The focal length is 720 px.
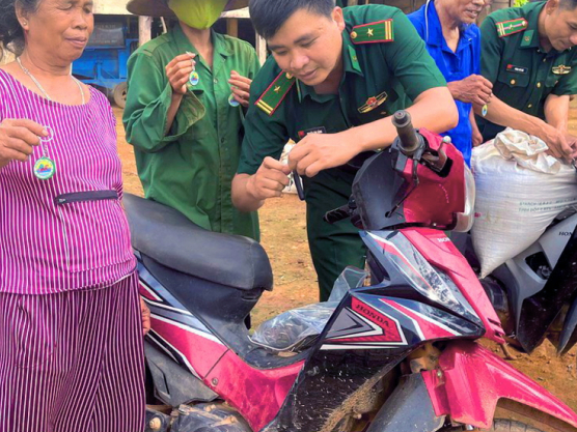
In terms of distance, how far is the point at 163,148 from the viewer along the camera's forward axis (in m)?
2.65

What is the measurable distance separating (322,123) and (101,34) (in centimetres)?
1090

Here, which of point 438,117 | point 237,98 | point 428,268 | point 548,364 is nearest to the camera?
point 428,268

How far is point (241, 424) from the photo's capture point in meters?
2.11

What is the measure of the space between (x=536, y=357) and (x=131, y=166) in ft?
20.5

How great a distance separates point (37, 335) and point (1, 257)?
228mm

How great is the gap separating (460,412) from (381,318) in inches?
10.6

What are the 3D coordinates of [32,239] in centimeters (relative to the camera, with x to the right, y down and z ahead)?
(-67, 6, 191)

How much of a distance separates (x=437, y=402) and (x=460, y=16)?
2.11 meters

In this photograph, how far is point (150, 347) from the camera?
2314 millimetres

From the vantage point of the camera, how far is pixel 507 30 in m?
3.35

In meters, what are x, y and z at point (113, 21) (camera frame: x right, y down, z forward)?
(-3.13, -3.49, 12.65)

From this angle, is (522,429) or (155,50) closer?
(522,429)

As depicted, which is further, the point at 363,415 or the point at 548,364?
the point at 548,364

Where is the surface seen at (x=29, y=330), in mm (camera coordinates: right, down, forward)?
(-685, 302, 1937)

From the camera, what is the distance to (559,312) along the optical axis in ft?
9.35

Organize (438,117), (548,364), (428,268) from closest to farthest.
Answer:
1. (428,268)
2. (438,117)
3. (548,364)

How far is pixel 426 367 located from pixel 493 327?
189 millimetres

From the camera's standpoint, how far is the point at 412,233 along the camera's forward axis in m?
1.81

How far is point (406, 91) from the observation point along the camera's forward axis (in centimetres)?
227

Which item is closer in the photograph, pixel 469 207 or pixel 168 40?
pixel 469 207

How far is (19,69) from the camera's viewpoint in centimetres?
196

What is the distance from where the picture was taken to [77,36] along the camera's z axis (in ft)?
6.40
